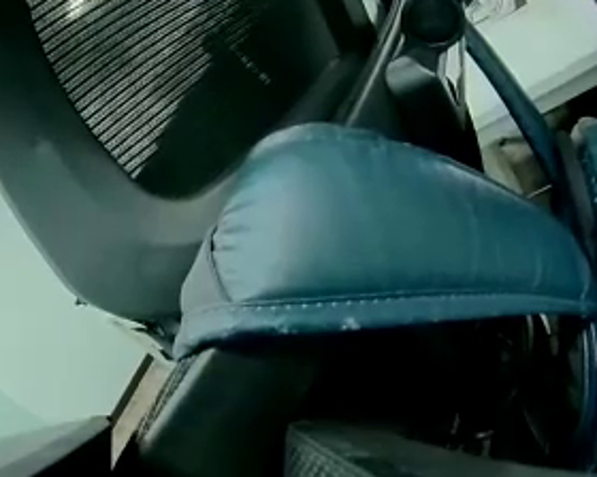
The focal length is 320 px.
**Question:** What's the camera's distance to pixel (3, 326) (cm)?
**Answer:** 174.6cm

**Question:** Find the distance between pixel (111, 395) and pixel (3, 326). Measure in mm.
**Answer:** 1160mm

